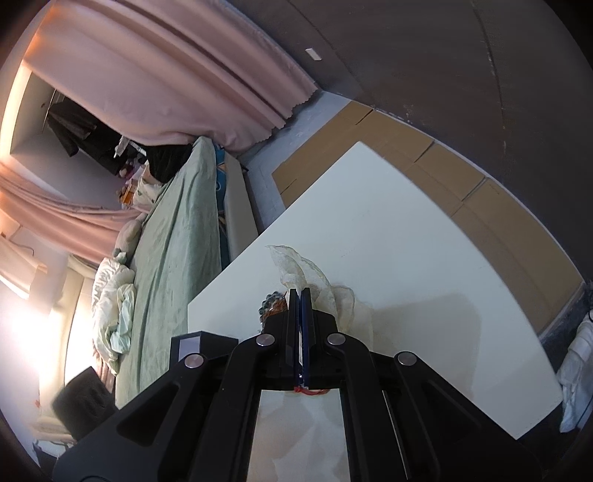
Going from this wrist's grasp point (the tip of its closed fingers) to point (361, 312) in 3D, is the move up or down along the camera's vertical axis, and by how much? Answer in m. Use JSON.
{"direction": "down", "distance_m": 0.029}

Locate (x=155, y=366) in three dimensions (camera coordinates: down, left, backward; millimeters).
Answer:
(337, 370, -439)

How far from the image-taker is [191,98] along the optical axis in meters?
1.223

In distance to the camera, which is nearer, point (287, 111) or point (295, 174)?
point (295, 174)

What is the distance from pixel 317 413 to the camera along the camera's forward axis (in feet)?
0.564

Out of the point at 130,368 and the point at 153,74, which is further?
the point at 153,74

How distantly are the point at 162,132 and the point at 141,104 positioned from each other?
274 millimetres

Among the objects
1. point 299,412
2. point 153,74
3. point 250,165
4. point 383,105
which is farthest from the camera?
point 250,165

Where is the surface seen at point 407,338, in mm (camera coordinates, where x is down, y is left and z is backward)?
(81, -89, -155)

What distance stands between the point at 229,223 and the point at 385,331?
0.799 metres

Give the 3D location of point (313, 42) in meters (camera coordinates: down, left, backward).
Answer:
(-0.943, -0.078, -0.797)

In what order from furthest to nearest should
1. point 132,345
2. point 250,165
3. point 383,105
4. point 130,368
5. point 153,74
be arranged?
1. point 250,165
2. point 153,74
3. point 383,105
4. point 132,345
5. point 130,368

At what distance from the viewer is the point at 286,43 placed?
3.416ft

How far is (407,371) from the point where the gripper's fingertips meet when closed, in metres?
0.079

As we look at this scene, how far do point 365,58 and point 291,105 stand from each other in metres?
0.929

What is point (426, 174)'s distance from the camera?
0.677 metres

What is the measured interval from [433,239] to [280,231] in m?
0.210

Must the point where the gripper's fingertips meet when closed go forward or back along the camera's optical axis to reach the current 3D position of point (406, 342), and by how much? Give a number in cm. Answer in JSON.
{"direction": "forward", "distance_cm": 2.5}

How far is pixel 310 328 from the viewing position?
0.291 ft

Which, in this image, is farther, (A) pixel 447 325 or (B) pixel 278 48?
(B) pixel 278 48

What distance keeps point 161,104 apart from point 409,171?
1.527 metres

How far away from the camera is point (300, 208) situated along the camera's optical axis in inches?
12.37

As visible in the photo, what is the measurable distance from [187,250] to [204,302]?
0.265 meters

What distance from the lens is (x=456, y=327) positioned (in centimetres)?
13.0

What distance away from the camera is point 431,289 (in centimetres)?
15.8

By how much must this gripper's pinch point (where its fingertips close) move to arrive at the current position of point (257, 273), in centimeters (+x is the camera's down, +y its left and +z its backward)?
(1.5, 5.8, -19.2)

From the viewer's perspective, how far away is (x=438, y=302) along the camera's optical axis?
0.492ft
